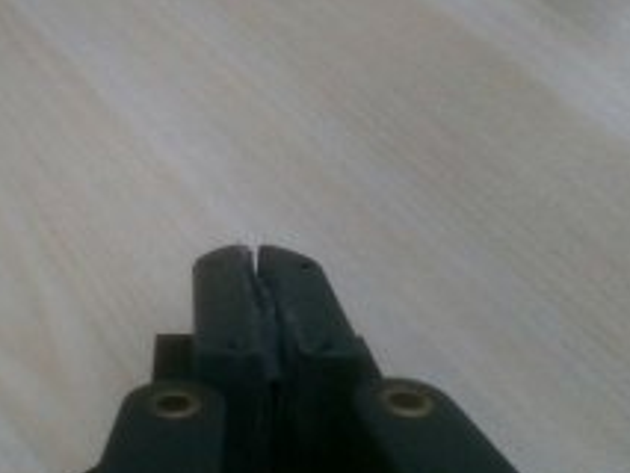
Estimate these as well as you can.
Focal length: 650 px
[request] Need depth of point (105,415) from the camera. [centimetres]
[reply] 12.1 cm
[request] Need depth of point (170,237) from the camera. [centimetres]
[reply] 13.9 cm
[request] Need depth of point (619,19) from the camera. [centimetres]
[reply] 17.7 cm
